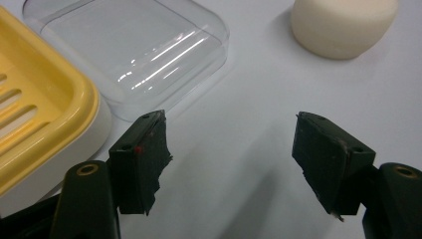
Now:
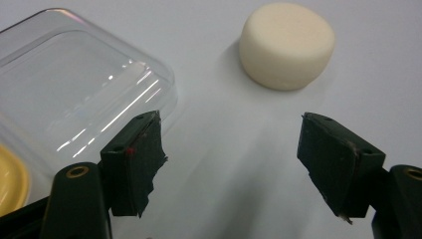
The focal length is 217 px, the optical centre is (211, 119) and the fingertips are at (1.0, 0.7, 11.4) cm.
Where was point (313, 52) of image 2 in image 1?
[374, 14]
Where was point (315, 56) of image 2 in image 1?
[375, 18]
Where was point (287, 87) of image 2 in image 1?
[339, 54]
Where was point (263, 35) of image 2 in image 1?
out of view
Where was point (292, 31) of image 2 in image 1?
out of view
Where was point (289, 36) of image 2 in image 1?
out of view
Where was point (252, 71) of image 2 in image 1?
[302, 34]
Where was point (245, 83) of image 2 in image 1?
[294, 49]
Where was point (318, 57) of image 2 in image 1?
[379, 20]
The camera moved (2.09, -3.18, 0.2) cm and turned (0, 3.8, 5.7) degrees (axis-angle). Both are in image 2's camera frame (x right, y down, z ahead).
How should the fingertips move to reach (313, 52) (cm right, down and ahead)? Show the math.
In image 1: (374, 14)
Lens distortion: small
Corrected for the turn = (374, 14) rotated by (0, -3.8, -5.7) degrees = (342, 4)
Shift in y = 4 − 52 = -48 px
Pixels from centre = 4 − 119 = -115 px
Depth = (focal length × move down − pixels from centre × move ahead) ÷ shift = (217 × (-3.18) − (-115) × 0.2) ÷ (-48) = (-690.06 − (-23)) ÷ (-48) = -667.06 ÷ (-48) = 13.9 cm
Right of the camera = (x − centre x) × depth ÷ focal length = (313 − 211) × 13.9 ÷ 217 = 6.5 cm
Down from the camera = (y − centre y) × depth ÷ focal length = (52 − 119) × 13.9 ÷ 217 = -4.3 cm
From the fingertips = (right, down, depth) − fingertips = (6.5, -4.3, 13.9) − (1.0, 0.7, 11.4) = (5.5, -5.0, 2.5) cm
Is that point where the fingertips would close? no
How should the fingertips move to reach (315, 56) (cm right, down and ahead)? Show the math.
In image 1: (375, 18)
Lens distortion: small
Corrected for the turn = (375, 18) rotated by (0, -3.8, -5.7) degrees = (343, 8)
Shift in y = 8 − 56 = -48 px
Pixels from centre = 8 − 119 = -111 px
Depth = (focal length × move down − pixels from centre × move ahead) ÷ shift = (217 × (-3.18) − (-111) × 0.2) ÷ (-48) = (-690.06 − (-22.2)) ÷ (-48) = -667.86 ÷ (-48) = 13.9 cm
Right of the camera = (x − centre x) × depth ÷ focal length = (315 − 211) × 13.9 ÷ 217 = 6.7 cm
Down from the camera = (y − centre y) × depth ÷ focal length = (56 − 119) × 13.9 ÷ 217 = -4.0 cm
From the fingertips = (right, down, depth) − fingertips = (6.7, -4.0, 13.9) − (1.0, 0.7, 11.4) = (5.7, -4.7, 2.5) cm
Is that point where the fingertips would close? no
